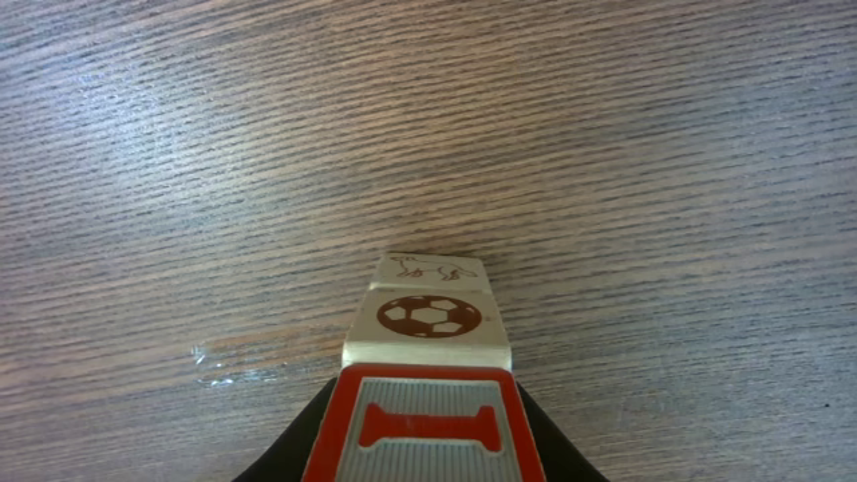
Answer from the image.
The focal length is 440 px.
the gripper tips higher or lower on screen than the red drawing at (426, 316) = Lower
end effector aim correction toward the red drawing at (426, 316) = Right: 0.1 centimetres; up: 1.4 centimetres
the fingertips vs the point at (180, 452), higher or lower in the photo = Higher
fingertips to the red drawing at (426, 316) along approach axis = 1.0 centimetres
